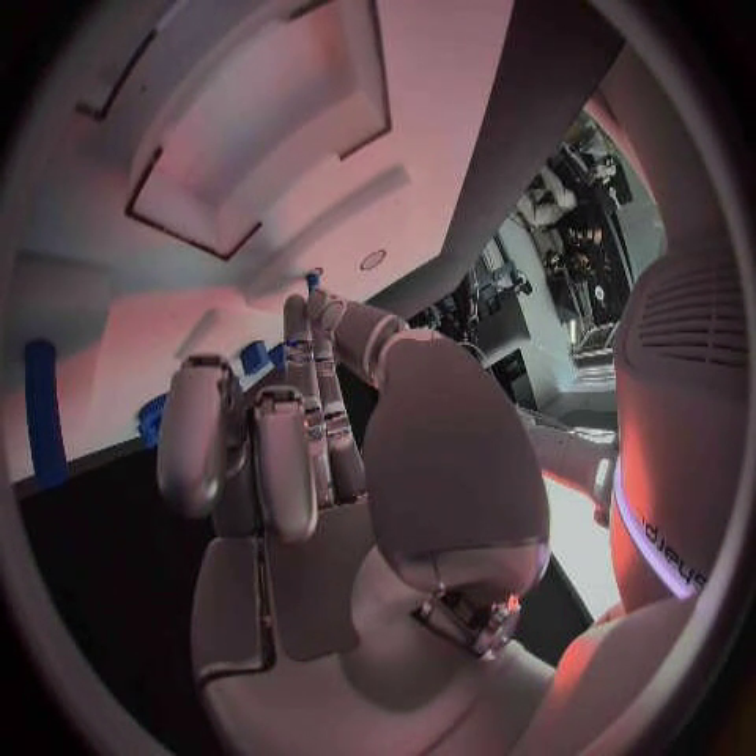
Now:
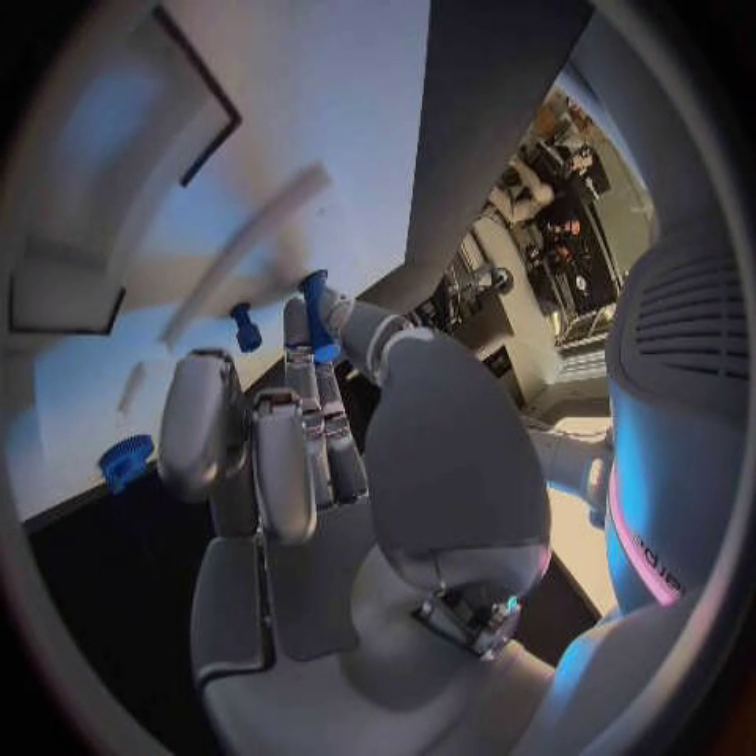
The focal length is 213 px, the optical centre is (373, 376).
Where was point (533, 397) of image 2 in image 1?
[545, 404]
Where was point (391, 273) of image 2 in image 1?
[425, 264]
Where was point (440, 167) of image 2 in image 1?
[482, 177]
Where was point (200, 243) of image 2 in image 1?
[306, 207]
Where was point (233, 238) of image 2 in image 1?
[331, 209]
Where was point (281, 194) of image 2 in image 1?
[372, 182]
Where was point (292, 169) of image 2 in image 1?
[385, 165]
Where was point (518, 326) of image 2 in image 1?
[535, 331]
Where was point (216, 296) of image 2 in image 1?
[300, 257]
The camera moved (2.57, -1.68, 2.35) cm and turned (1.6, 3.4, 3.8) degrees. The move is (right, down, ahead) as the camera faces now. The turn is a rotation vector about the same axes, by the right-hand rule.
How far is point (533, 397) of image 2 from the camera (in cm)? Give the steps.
Match in image 1: (545, 404)
Lens distortion: too large to triangulate
Depth ≈ 267.9 cm
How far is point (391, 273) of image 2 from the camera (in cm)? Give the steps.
Match in image 1: (425, 264)
Lens distortion: too large to triangulate
Depth ≈ 23.8 cm
